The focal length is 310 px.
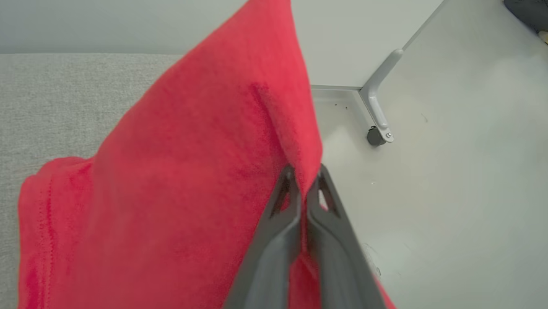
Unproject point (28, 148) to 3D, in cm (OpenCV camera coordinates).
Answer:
(-18.9, -0.5, 24.1)

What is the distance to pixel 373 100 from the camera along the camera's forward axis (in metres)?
0.96

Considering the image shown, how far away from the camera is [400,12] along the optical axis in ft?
2.52

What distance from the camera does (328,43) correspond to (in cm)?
77.5

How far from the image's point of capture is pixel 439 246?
81.5cm

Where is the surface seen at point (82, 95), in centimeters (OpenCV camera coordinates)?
(-17.4, -5.4, 28.3)

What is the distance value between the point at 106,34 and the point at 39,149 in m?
0.42

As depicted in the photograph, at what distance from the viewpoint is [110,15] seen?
21.66 inches

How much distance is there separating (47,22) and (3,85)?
1.149 ft

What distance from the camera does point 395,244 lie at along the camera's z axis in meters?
0.77

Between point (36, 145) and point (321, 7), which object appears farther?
point (321, 7)

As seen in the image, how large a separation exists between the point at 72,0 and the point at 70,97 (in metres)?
0.34

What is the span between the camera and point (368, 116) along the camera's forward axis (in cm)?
97.3

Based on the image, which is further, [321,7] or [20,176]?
[321,7]

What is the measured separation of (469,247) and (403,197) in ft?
0.83

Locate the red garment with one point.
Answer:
[175, 205]

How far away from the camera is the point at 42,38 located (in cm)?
53.8
